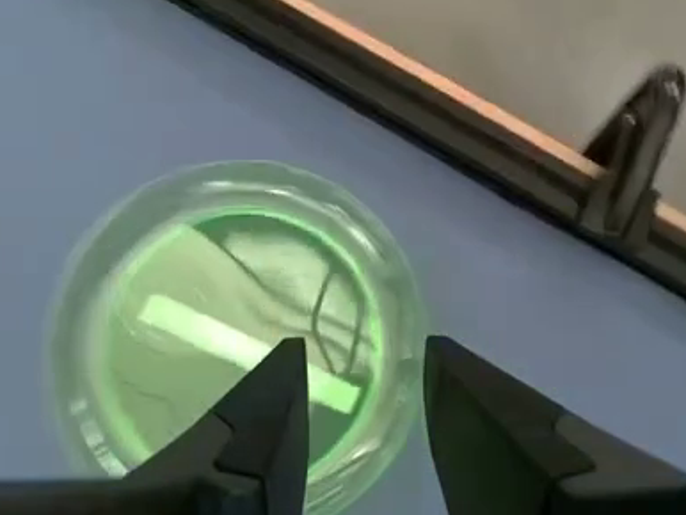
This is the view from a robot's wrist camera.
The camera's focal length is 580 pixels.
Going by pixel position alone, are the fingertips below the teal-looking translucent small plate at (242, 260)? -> yes
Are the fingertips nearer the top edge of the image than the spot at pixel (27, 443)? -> yes
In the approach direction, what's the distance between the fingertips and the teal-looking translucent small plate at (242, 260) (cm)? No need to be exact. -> roughly 15 cm
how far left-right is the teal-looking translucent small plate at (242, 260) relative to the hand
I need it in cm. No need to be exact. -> left 4 cm
